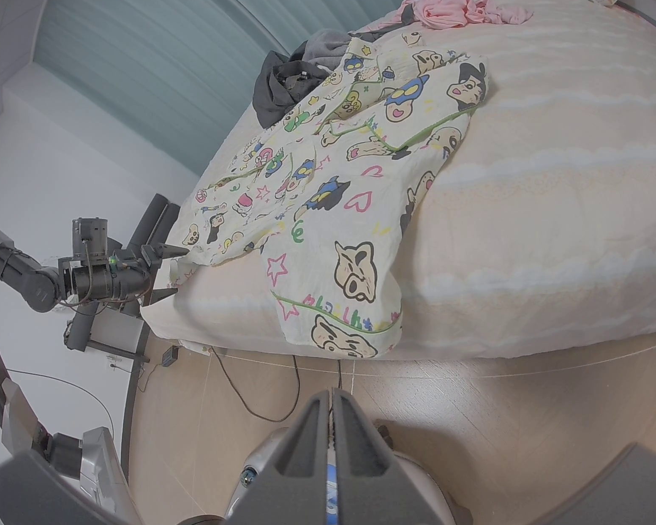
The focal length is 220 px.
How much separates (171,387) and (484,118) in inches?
69.86

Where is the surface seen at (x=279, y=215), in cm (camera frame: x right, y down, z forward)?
(-4.7, -4.6, 21.3)

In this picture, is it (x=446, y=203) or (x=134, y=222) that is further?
(x=134, y=222)

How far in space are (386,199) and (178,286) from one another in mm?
419

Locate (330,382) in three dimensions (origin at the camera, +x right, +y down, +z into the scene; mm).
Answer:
(8, 341, 572)

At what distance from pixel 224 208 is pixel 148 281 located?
179mm

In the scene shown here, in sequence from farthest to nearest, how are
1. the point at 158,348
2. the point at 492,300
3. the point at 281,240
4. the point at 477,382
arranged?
the point at 158,348, the point at 477,382, the point at 281,240, the point at 492,300

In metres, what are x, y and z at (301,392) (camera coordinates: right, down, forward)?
(-0.081, 0.400, 0.603)

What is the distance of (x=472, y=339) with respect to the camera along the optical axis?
0.154m

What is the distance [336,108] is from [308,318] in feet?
0.852

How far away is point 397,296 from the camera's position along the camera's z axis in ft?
0.431

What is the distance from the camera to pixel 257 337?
0.281m

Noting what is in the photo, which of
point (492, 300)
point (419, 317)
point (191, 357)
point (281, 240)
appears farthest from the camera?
point (191, 357)

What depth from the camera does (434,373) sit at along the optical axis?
44.3 cm

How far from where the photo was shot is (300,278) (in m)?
0.169

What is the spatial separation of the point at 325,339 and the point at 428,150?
6.06 inches

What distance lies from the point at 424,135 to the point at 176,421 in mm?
1600

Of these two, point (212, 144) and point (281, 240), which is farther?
point (212, 144)

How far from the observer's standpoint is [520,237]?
0.105 metres

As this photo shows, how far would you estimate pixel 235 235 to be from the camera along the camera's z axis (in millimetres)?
298

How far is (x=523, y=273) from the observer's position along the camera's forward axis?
0.346 feet

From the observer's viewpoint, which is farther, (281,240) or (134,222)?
(134,222)

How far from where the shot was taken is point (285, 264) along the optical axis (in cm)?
18.0
